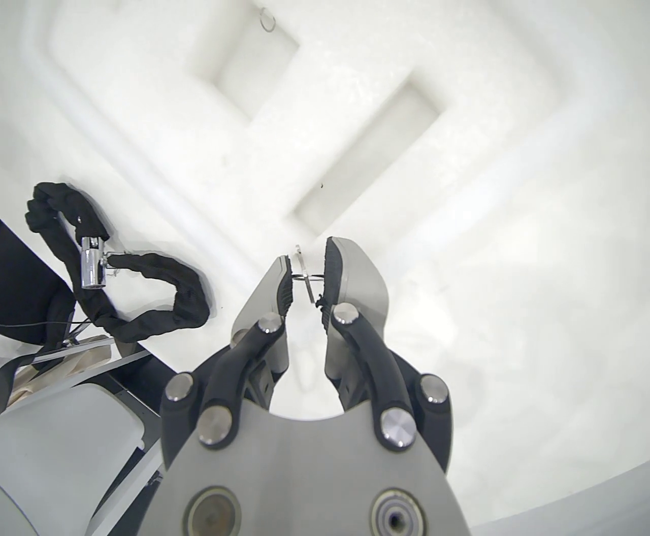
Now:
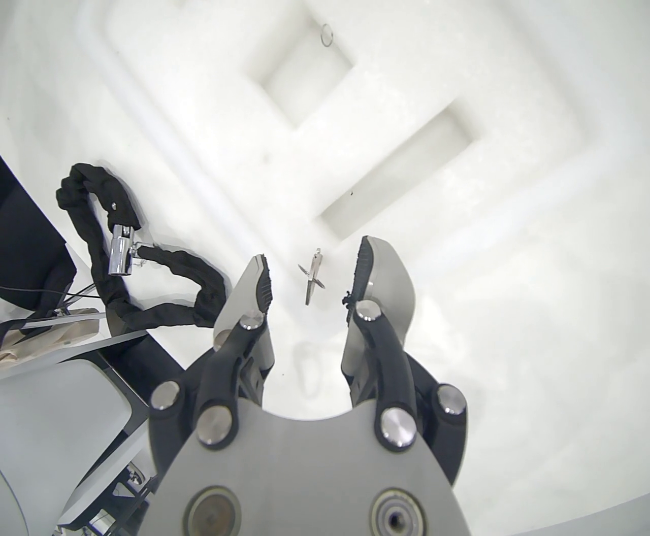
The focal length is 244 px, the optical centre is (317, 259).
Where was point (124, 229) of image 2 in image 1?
[91, 241]
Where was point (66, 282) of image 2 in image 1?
[68, 312]
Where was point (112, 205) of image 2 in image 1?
[78, 219]
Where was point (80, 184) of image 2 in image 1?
[45, 203]
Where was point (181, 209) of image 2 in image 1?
[144, 211]
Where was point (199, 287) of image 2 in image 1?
[174, 288]
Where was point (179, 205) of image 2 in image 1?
[141, 207]
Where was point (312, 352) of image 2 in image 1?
[300, 337]
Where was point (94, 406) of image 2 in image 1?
[105, 427]
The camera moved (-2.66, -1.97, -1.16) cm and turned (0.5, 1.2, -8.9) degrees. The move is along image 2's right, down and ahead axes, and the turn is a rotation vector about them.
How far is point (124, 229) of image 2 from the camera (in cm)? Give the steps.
Same point in image 1: (91, 241)
Lens distortion: too large to triangulate
Estimated depth ≈ 23.0 cm
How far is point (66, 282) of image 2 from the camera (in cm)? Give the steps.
Same point in image 1: (68, 312)
Lens distortion: too large to triangulate
Estimated depth ≈ 59.0 cm
